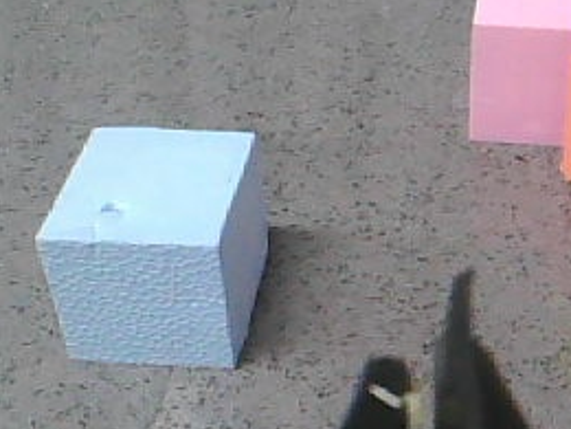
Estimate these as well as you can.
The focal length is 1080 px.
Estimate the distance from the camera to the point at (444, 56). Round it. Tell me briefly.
I'd say 53 cm.
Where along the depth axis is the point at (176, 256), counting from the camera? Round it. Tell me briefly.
Looks like 36 cm.
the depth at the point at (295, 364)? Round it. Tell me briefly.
I'd estimate 39 cm.
